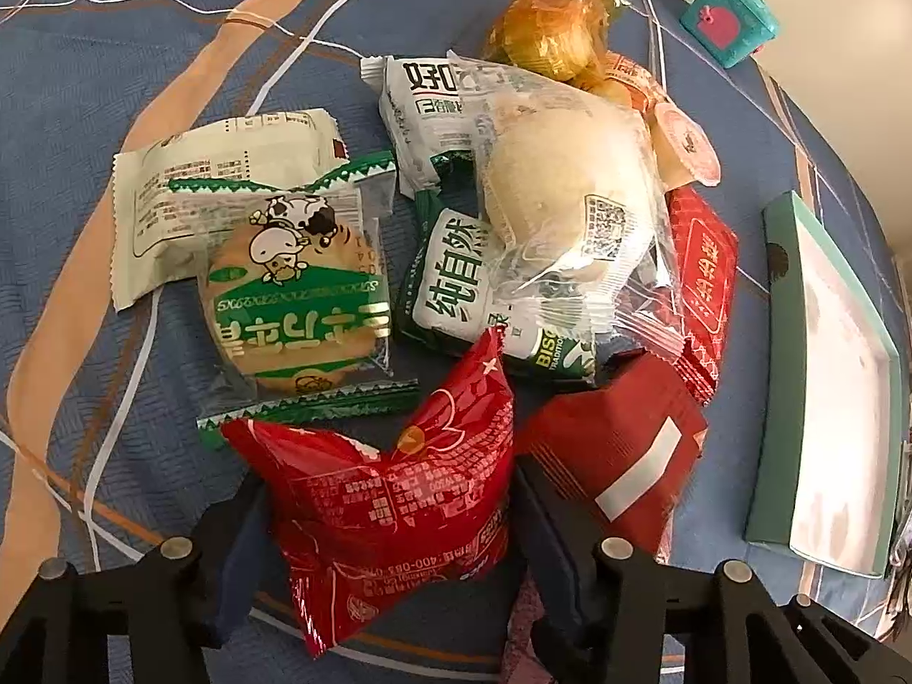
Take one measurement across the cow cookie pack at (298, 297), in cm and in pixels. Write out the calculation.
True span ≈ 4.9 cm
Edges: (202, 310), (387, 286)
Span in the image = sqrt((387 - 202)^2 + (310 - 286)^2) = 187 px
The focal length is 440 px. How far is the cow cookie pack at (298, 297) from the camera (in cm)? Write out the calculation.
Depth = focal length * true span / span in the image = 440 * 4.9 / 187 = 11.5 cm
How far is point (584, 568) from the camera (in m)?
0.069
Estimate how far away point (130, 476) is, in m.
0.113
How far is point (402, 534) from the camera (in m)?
0.085
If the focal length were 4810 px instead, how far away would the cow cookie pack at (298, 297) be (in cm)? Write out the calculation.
Depth = focal length * true span / span in the image = 4810 * 4.9 / 187 = 126.0 cm
